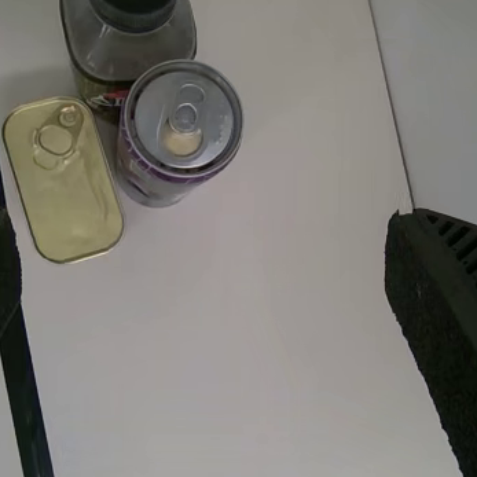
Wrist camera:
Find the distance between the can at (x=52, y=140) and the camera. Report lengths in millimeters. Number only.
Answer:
332
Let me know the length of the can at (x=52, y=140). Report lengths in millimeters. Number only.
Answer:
101
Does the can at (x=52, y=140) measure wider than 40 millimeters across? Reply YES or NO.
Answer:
YES.
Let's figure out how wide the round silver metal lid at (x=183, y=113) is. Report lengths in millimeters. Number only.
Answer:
48
